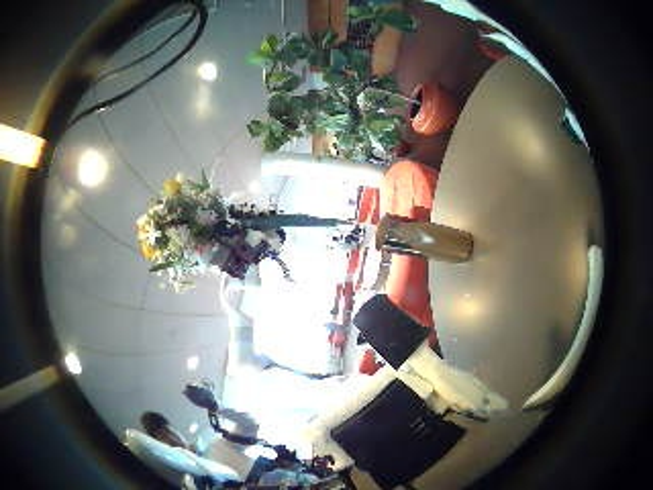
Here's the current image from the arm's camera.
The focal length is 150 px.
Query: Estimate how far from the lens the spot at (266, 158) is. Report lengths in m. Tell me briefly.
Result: About 2.88 meters.
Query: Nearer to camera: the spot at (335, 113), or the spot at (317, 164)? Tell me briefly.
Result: I'd say the spot at (335, 113).
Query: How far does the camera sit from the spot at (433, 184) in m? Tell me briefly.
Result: That's 1.17 meters.
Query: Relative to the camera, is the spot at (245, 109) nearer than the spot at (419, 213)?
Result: No.
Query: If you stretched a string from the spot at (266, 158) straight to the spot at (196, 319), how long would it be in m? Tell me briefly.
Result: Just about 3.23 meters.
